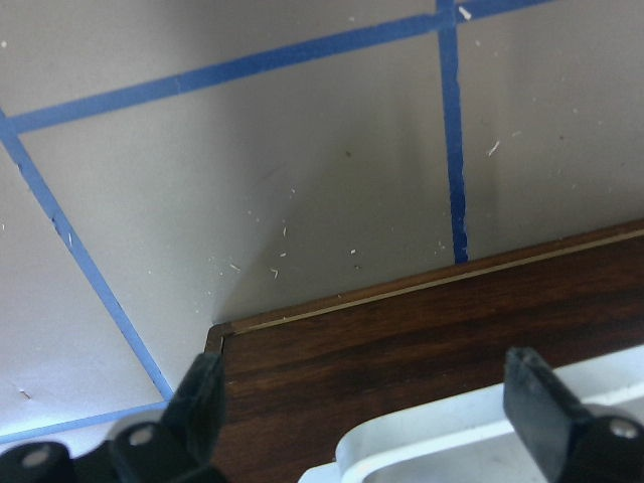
the spot at (111, 199) depth estimate = 10.9 inches
distant one of the spot at (135, 182), the spot at (502, 251) = The spot at (502, 251)
straight-line distance the spot at (111, 199) to the spot at (604, 340) = 11.2 inches
estimated depth of the spot at (533, 37) = 9.7 inches
the spot at (601, 253) camera distance = 11.7 inches
